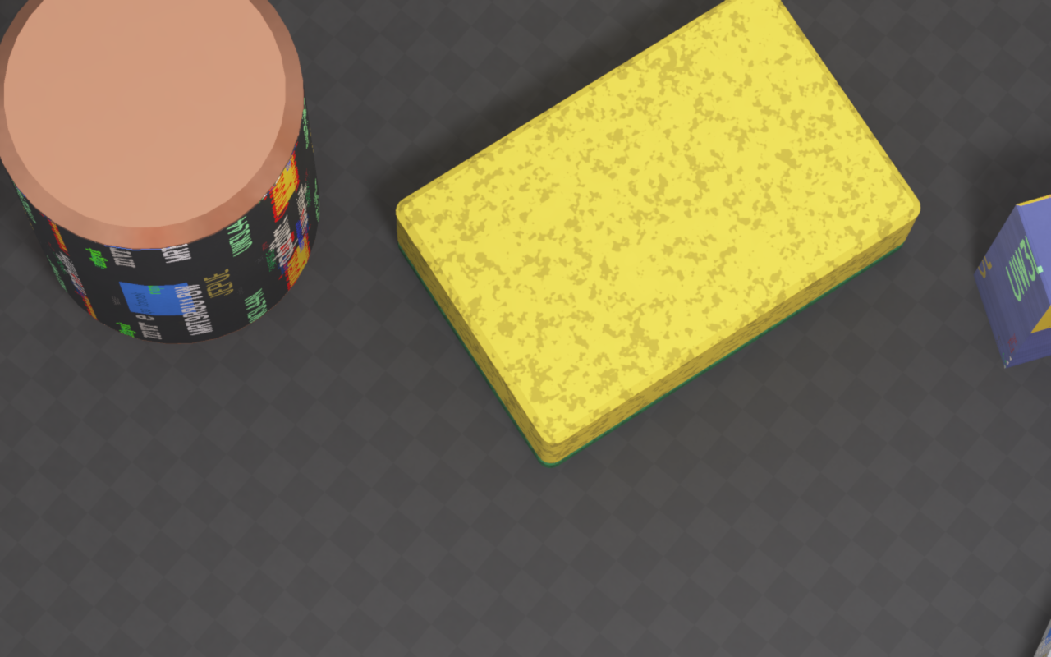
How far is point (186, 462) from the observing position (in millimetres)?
916

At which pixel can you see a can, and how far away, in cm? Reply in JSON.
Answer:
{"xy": [162, 158], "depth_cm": 82.0}

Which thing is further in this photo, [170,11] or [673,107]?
[673,107]

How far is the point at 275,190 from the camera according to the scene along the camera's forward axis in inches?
32.63

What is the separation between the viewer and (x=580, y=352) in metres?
0.887

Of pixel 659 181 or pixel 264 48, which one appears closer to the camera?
pixel 264 48

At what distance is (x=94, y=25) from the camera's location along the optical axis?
827 mm

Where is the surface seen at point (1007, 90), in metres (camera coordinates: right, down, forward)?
(0.129, -0.064, 0.943)

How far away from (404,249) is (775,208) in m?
0.098

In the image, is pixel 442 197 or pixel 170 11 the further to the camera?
pixel 442 197

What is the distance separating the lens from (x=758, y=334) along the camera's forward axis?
918 mm

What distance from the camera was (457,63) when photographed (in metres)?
0.941

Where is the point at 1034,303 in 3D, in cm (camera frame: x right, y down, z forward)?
(12.6, -0.6, 87.1)

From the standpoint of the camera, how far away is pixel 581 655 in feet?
2.974

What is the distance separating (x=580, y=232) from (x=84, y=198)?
5.50 inches

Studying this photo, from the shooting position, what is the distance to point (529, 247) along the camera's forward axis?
2.929 feet

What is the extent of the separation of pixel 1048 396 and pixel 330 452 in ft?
0.621

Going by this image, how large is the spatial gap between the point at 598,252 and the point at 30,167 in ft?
0.505
